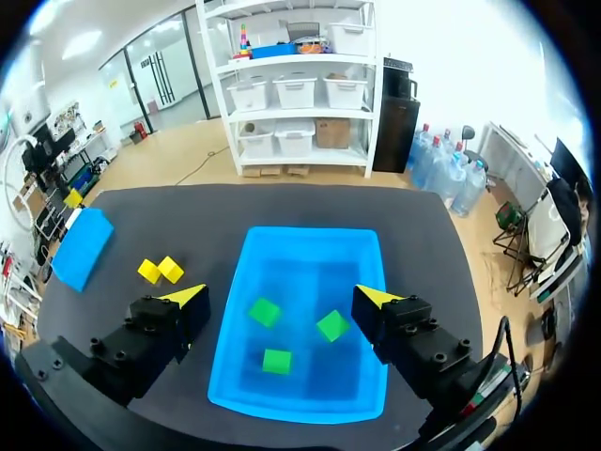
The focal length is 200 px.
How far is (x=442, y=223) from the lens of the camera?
1.041 ft

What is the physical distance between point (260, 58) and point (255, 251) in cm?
127.8

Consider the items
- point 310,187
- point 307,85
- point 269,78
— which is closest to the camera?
point 310,187

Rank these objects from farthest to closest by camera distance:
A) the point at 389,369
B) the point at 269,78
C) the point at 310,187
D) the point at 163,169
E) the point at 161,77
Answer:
1. the point at 161,77
2. the point at 163,169
3. the point at 269,78
4. the point at 310,187
5. the point at 389,369

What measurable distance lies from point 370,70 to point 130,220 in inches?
68.76

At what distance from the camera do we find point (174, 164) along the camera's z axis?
2.024 meters

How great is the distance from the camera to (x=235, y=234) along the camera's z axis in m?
0.354

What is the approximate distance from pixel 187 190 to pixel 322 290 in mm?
407

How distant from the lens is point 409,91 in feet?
3.457

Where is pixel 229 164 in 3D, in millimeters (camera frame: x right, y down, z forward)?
(-571, -525, 1816)

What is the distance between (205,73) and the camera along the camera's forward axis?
2333 mm

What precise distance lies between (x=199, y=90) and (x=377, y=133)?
2.843 m

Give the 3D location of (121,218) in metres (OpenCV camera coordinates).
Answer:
(-0.488, -0.002, 0.429)

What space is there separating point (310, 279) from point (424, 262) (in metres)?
0.199

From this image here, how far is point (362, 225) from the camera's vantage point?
33.9 cm

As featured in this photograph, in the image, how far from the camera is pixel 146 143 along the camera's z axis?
2.811m

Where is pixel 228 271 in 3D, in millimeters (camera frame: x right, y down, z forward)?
(-97, 84, 306)

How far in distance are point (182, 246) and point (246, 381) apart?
268 millimetres

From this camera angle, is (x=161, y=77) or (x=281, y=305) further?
(x=161, y=77)

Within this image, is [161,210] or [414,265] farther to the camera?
[161,210]

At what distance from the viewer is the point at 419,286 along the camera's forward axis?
0.249 m

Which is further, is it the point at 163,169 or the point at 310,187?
the point at 163,169

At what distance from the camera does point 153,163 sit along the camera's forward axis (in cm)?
217.5
